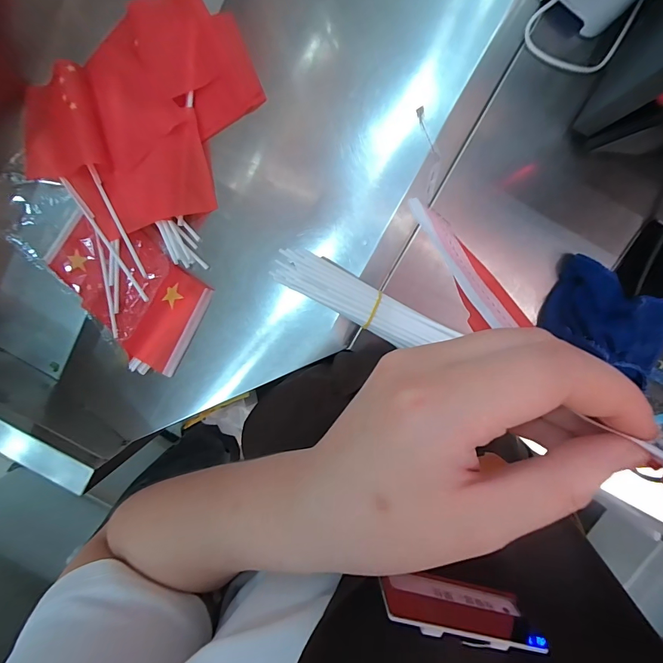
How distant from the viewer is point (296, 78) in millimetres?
425

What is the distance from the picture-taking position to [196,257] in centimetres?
47.3

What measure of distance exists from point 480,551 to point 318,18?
0.537 metres

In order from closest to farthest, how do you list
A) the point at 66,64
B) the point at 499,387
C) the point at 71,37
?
the point at 499,387 < the point at 66,64 < the point at 71,37

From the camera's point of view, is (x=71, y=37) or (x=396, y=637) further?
(x=71, y=37)

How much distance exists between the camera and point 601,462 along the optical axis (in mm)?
103

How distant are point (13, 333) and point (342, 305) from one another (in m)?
0.564

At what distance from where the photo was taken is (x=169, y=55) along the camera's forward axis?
1.528 ft

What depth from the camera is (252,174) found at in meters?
0.447

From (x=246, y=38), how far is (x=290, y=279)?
32.4cm

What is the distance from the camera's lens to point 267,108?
440 millimetres

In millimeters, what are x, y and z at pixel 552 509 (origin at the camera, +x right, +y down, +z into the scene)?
(63, 51, 102)

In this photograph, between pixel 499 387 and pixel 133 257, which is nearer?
pixel 499 387

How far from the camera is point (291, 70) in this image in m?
0.426

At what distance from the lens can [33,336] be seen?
0.577 metres

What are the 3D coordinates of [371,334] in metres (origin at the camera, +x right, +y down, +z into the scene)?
(0.046, 0.003, 0.412)

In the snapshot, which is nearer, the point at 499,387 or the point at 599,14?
the point at 499,387

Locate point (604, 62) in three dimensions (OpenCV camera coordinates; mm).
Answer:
(281, -276, 364)

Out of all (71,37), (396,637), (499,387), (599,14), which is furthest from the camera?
(71,37)

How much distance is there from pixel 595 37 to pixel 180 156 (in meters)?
0.484

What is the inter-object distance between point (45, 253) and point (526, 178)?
2.210 ft

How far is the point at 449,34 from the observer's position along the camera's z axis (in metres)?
0.386

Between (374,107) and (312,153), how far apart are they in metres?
0.087
